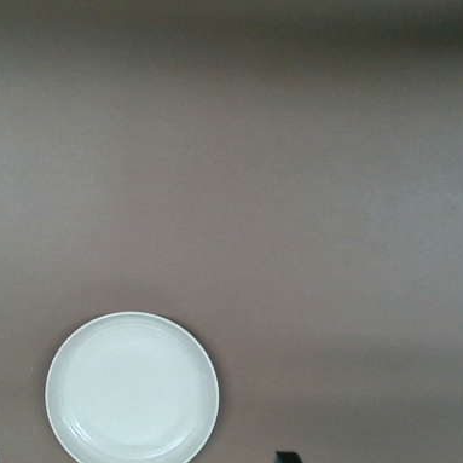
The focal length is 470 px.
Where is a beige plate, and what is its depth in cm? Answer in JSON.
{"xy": [132, 395], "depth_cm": 55.0}
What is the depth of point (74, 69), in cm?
52.5
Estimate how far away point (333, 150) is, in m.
0.52
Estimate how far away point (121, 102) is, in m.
0.53
